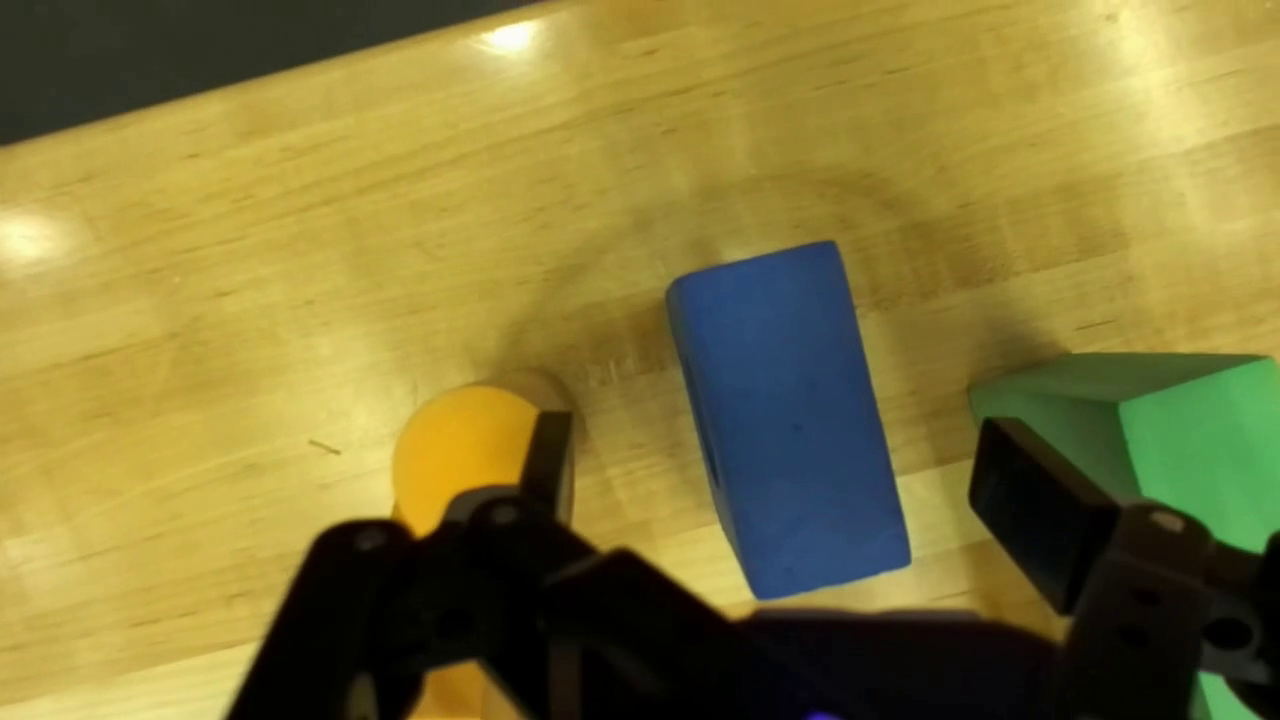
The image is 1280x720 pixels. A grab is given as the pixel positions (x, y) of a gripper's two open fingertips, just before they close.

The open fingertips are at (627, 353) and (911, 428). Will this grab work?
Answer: Yes

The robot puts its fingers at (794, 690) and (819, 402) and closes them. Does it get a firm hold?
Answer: No

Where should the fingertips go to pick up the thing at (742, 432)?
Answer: [[661, 438], [884, 386]]

